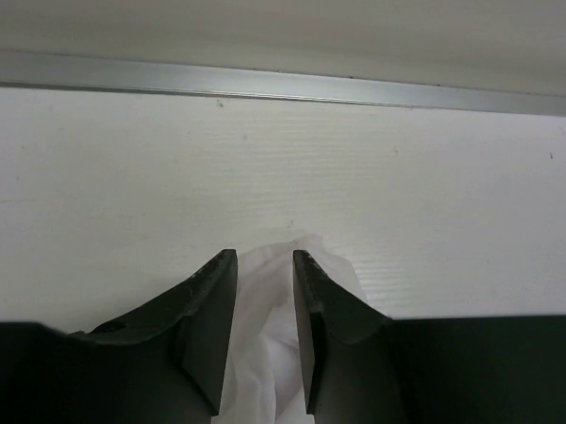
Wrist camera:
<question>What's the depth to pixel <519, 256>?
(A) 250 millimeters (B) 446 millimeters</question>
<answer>A</answer>
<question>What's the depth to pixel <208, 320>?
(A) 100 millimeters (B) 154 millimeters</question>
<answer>A</answer>
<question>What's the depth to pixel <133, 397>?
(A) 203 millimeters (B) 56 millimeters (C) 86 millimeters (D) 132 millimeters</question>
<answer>B</answer>
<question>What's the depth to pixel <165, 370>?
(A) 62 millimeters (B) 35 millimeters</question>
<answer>A</answer>
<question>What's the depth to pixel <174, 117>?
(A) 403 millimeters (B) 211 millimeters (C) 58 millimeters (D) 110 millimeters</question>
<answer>B</answer>
